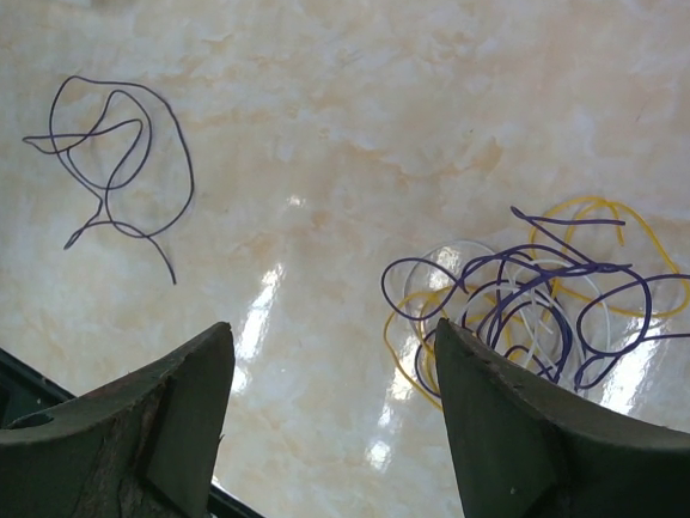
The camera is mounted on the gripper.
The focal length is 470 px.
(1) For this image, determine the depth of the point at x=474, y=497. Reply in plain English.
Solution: The camera sees the point at x=474, y=497 at a depth of 4.1 inches.
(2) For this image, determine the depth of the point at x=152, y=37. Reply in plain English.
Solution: The camera sees the point at x=152, y=37 at a depth of 14.5 inches.
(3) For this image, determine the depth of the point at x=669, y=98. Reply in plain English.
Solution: The camera sees the point at x=669, y=98 at a depth of 9.7 inches.
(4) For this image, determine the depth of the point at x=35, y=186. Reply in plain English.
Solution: The camera sees the point at x=35, y=186 at a depth of 16.2 inches.
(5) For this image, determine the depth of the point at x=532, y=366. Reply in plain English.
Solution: The camera sees the point at x=532, y=366 at a depth of 10.4 inches.
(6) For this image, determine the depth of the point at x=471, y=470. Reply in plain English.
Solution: The camera sees the point at x=471, y=470 at a depth of 4.2 inches.
